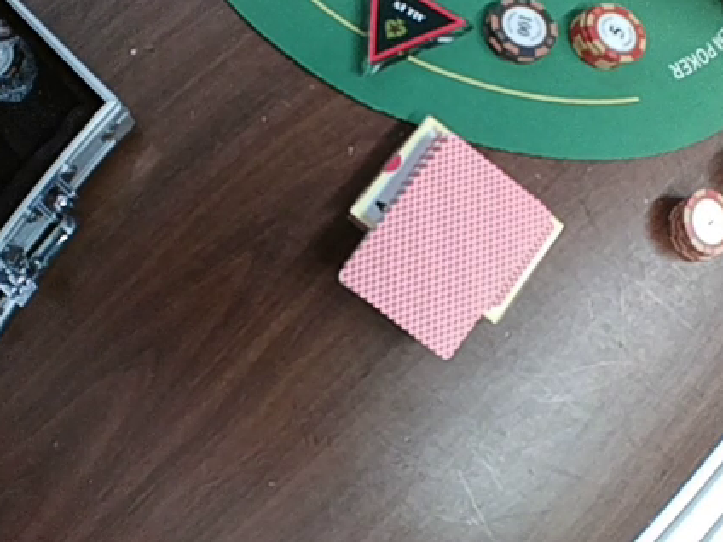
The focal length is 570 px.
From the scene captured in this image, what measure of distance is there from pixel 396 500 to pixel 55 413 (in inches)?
7.58

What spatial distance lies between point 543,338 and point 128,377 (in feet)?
0.73

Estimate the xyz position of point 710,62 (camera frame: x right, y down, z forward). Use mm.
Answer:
(231, -147, 321)

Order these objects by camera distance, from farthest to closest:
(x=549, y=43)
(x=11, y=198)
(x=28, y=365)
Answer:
(x=549, y=43) > (x=28, y=365) > (x=11, y=198)

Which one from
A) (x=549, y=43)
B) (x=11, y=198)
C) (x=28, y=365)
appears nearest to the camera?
(x=11, y=198)

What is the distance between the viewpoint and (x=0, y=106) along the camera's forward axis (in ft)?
0.90

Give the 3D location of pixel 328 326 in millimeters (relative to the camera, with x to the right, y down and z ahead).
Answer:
(-17, 28, 293)

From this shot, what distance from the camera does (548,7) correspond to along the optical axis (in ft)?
1.03

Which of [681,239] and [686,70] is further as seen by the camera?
[686,70]

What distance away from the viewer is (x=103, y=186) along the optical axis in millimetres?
291

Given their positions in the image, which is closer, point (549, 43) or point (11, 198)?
point (11, 198)

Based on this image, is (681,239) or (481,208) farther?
(681,239)

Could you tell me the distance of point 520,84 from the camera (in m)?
0.31

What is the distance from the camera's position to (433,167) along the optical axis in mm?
266

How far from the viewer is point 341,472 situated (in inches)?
11.27

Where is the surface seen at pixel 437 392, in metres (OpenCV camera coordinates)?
(0.039, 0.064, 0.293)

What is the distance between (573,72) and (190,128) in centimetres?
22.2

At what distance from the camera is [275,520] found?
0.925 feet

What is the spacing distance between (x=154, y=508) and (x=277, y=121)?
0.22 metres

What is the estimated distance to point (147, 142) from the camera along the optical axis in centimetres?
29.4

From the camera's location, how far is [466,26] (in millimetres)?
303

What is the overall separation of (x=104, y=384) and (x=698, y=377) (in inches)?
13.52

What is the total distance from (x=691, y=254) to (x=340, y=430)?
0.23 metres
